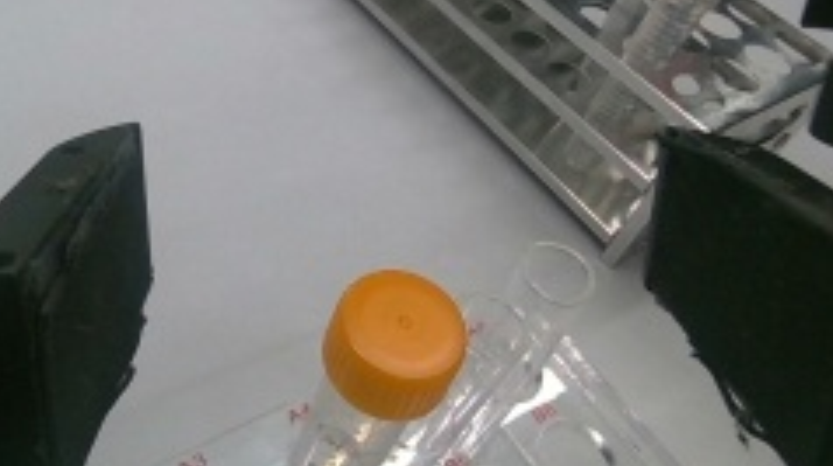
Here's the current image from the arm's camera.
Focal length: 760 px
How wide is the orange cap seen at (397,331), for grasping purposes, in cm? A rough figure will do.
2 cm
